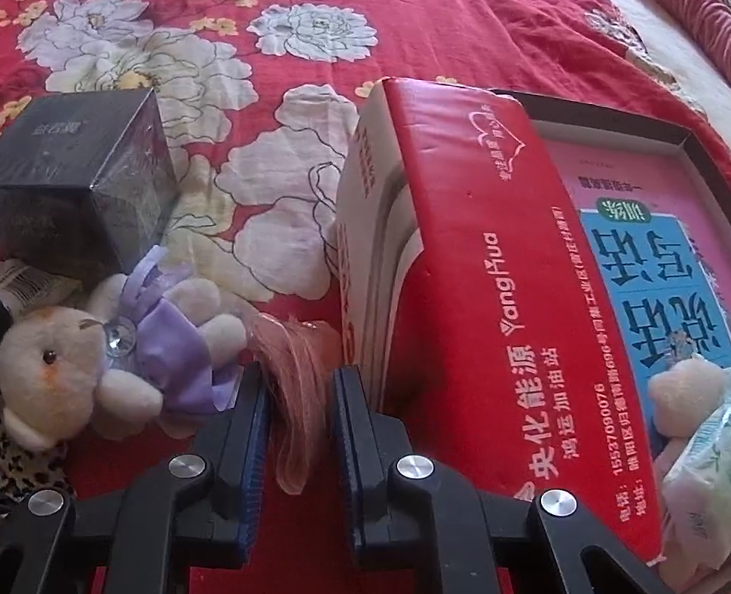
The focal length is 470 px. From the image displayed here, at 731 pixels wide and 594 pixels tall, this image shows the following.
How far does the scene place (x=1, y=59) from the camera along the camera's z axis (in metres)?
0.266

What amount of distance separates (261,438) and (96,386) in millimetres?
86

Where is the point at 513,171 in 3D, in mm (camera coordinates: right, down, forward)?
(51, -41, 148)

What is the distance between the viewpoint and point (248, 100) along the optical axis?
26.6 centimetres

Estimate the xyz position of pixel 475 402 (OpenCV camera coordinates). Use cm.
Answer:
(2.6, 2.5, 10.5)

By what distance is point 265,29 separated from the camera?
32.3 centimetres

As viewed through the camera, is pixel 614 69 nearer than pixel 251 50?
No

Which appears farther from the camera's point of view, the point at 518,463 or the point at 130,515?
the point at 518,463

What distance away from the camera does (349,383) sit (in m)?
0.108

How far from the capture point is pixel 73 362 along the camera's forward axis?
0.448 feet

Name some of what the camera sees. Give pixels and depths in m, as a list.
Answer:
- dark box (81, 185): 0.145 m
- pink cloth (296, 366): 0.109 m
- red carton (466, 268): 0.123 m

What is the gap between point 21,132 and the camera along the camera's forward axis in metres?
0.161

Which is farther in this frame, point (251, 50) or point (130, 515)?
point (251, 50)

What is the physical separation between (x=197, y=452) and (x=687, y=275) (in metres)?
0.302

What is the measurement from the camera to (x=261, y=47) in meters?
0.306

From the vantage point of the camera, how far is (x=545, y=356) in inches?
4.53

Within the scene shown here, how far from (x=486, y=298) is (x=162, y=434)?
0.425ft

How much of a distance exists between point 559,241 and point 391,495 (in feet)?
0.320
